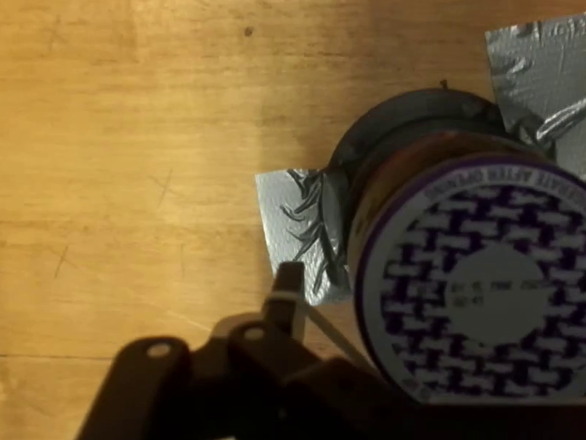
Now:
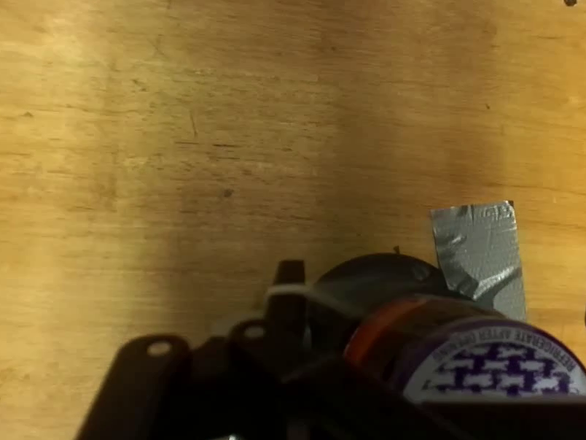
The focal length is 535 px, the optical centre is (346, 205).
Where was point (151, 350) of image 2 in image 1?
on the gripper
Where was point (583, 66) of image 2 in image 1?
out of view
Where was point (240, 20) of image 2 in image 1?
out of view
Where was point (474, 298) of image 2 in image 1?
[537, 137]
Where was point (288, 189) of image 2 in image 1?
[314, 21]
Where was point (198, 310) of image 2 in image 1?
[232, 160]
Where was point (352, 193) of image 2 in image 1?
[388, 19]
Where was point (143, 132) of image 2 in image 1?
out of view
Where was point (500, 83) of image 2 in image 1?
out of view
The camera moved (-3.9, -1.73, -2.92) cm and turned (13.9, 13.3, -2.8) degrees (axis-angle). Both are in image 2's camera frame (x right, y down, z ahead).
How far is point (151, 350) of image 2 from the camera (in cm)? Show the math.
Same point in image 1: it moves with the camera, so can't triangulate
Depth ≈ 10.5 cm
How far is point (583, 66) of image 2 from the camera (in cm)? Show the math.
Same point in image 1: out of view, so can't triangulate
Depth ≈ 31.0 cm
